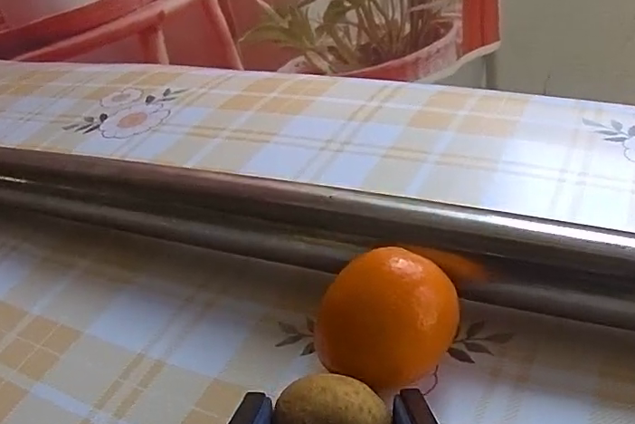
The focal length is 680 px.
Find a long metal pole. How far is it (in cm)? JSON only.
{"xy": [552, 267], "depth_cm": 18.0}
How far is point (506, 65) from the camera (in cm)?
123.4
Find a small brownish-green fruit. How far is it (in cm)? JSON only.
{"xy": [330, 423], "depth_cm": 13.2}
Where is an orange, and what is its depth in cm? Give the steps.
Location: (386, 321)
Opposite edges: (325, 291), (447, 346)
Size in pixels = sqrt((447 - 325)**2 + (346 - 291)**2) = 134 px
Actual size ~ 3.5 cm
Distance from the camera = focal length * actual size / size in pixels = 680 * 3.5 / 134 = 17.8 cm
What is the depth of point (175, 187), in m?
0.231
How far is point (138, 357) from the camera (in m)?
0.205
